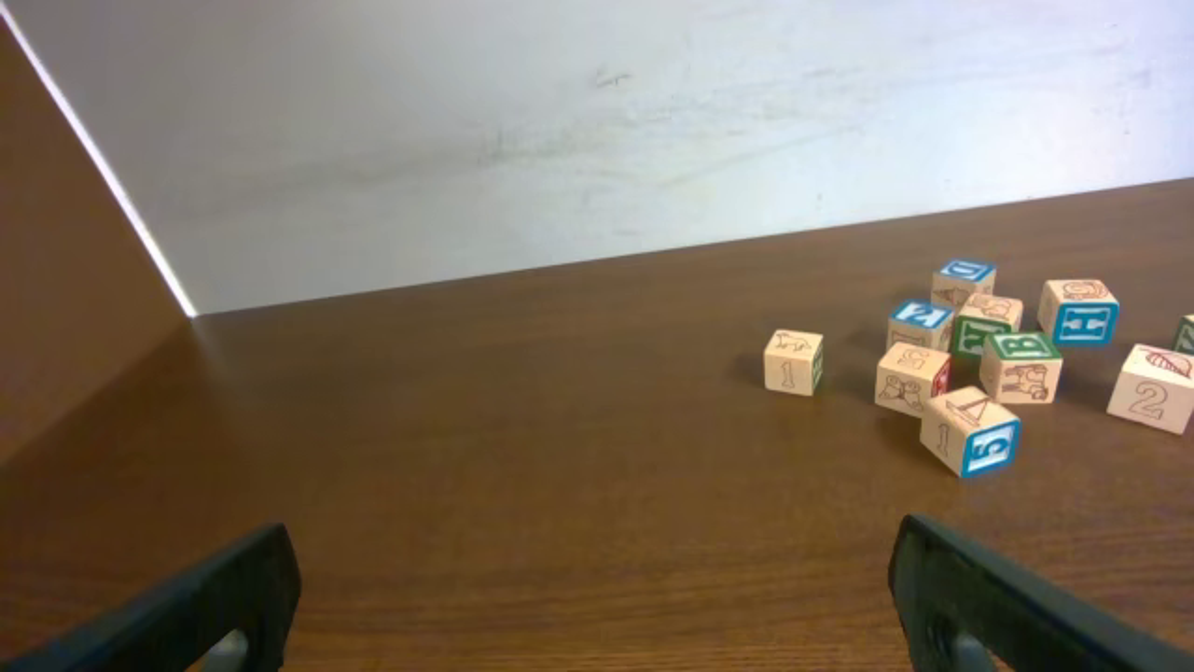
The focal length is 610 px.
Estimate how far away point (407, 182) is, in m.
0.607
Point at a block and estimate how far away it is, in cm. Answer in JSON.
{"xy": [1153, 385], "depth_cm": 30.5}
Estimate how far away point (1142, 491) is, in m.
0.284
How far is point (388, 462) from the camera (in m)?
0.405
